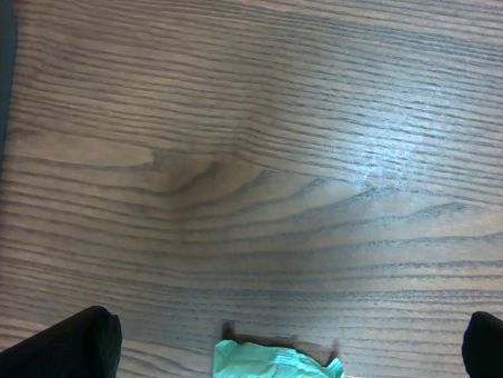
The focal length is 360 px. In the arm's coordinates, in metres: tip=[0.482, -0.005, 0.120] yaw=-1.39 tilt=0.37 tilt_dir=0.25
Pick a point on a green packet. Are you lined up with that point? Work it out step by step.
Green packet: at (261, 372)
Spot straight below the gripper: (290, 238)
Offset right in the image ≈ -0.016 m
Offset up in the image ≈ -0.076 m
Image right, in the arm's axes = (cos(yaw), sin(yaw)) = (cos(-1.39), sin(-1.39)) = (0.180, -0.984)
Image up, in the arm's axes = (-sin(yaw), cos(yaw)) = (0.984, 0.180)
Move = offset right × image right + offset up × image up = -0.016 × (0.180, -0.984) + (-0.076) × (0.984, 0.180) = (-0.078, 0.002) m
Goal = tip + move = (0.482, -0.005) + (-0.078, 0.002) = (0.404, -0.003) m
Distance to move = √((-0.078)² + 0.002²) = 0.078 m
Lined up (within 0.02 m)? 0.078 ≥ 0.02, so no
